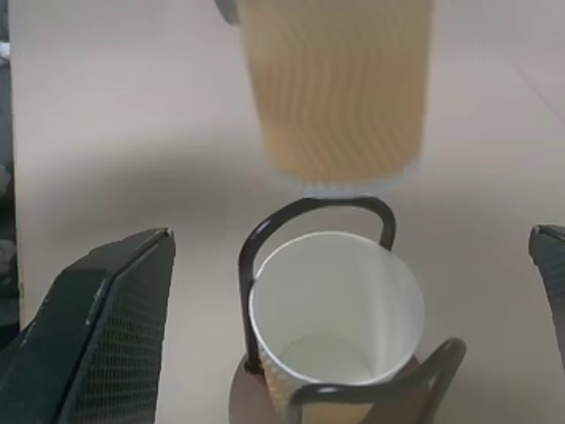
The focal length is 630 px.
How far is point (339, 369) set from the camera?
1.011 feet

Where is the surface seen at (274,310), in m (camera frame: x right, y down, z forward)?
(-0.003, 0.045, 0.287)

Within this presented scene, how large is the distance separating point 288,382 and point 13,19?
1.451ft

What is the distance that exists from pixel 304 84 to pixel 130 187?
249 mm

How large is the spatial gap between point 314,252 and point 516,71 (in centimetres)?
30.1

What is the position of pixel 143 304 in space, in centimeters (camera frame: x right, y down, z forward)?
(-1.9, 1.3, 8.6)

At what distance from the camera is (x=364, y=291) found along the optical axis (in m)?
0.28

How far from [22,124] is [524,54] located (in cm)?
39.4

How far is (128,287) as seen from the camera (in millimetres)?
80

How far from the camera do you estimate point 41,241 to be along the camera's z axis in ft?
1.27

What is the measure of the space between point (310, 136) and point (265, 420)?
16.9 cm

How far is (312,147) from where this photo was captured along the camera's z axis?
202 mm

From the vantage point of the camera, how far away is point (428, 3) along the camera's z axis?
18.0 centimetres

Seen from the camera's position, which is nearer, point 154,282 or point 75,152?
point 154,282

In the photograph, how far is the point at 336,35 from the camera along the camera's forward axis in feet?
0.58

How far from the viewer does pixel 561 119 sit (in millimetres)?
453

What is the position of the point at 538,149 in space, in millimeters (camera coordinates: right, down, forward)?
(180, -44, 433)

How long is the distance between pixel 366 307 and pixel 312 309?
26mm

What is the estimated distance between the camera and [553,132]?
444 millimetres
